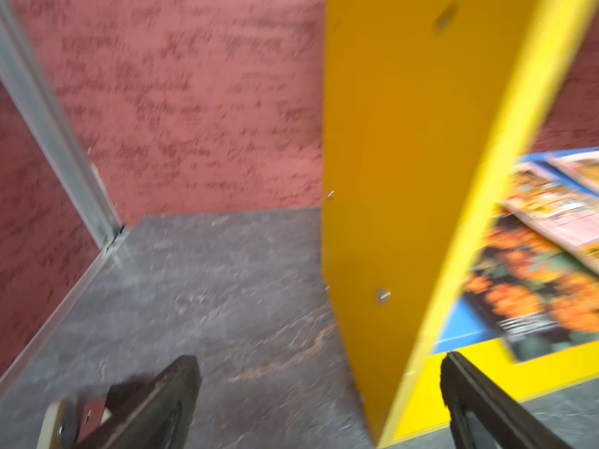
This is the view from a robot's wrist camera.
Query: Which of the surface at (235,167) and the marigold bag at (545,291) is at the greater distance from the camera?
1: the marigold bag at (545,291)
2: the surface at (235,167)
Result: 2: the surface at (235,167)
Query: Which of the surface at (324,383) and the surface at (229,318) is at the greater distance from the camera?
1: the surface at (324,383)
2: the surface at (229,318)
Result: 2: the surface at (229,318)
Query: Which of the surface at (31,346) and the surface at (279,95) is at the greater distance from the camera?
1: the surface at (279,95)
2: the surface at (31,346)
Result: 1: the surface at (279,95)
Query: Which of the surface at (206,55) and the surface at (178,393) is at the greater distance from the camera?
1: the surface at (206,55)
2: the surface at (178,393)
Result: 1: the surface at (206,55)
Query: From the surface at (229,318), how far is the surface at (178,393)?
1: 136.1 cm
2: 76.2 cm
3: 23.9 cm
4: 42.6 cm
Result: 3: 23.9 cm
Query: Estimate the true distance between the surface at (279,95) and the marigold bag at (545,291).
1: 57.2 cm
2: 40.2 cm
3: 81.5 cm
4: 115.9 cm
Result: 2: 40.2 cm
